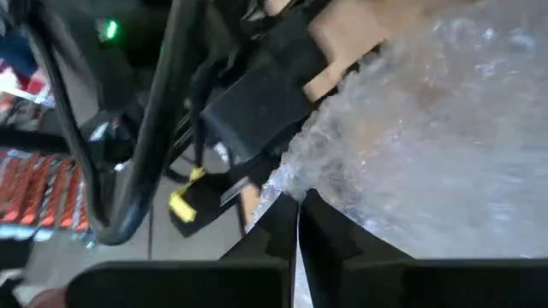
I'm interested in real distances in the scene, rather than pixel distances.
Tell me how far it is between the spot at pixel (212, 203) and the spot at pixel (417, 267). approx 16.0 cm
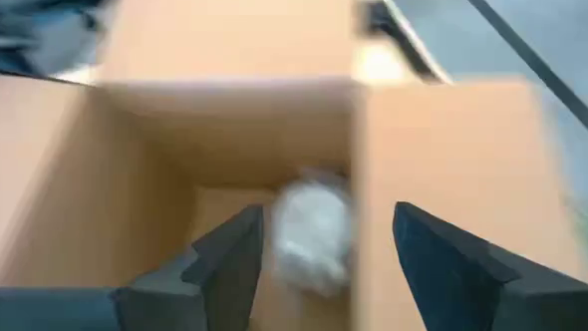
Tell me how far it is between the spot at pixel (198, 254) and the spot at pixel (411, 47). approx 62.7 cm
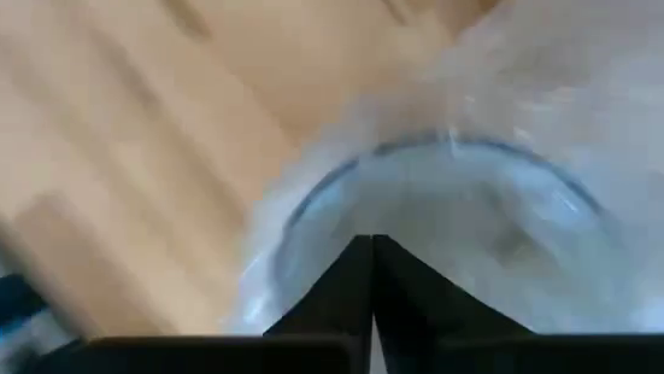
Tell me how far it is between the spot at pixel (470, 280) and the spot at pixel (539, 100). approx 9.4 cm
